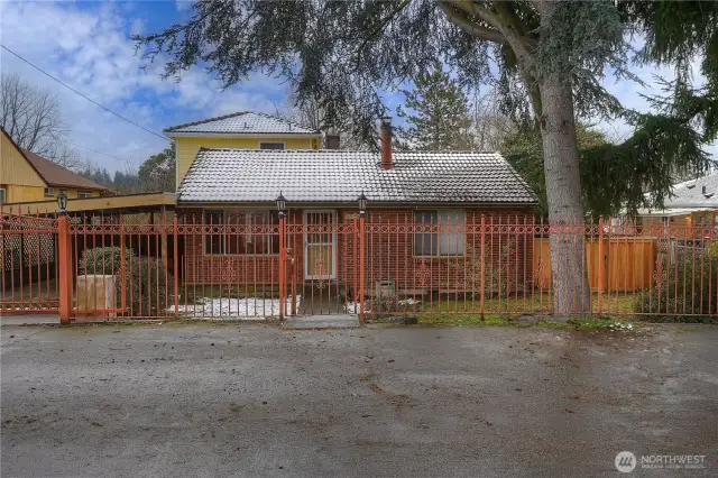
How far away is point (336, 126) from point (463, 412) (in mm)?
10041

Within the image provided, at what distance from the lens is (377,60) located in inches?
544

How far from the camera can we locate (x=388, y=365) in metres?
7.13

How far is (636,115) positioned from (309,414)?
9001 millimetres

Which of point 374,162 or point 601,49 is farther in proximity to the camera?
point 374,162

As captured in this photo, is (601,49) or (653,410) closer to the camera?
(653,410)

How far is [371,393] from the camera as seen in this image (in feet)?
19.8

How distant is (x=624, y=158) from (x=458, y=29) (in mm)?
5376

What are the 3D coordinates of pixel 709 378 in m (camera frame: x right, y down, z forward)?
(4.15, 1.65, 6.61)

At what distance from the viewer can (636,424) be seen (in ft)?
16.9

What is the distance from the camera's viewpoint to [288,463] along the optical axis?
14.2ft

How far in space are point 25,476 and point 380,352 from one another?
15.0 feet

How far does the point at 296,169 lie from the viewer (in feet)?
58.2

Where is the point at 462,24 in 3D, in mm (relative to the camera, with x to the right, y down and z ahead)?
(2192, -4537, 11789)

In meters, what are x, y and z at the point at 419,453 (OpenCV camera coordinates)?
(0.49, 1.74, 4.52)

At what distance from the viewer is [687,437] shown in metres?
4.86

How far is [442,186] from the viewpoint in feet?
53.2

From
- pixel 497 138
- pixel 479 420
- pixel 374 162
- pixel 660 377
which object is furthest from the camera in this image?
pixel 497 138

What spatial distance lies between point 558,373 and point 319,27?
8.99 m

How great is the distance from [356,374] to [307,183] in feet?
34.6

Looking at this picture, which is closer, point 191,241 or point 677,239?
point 677,239

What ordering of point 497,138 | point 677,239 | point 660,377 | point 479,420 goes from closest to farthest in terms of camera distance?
point 479,420 → point 660,377 → point 677,239 → point 497,138

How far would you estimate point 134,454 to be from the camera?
4480mm
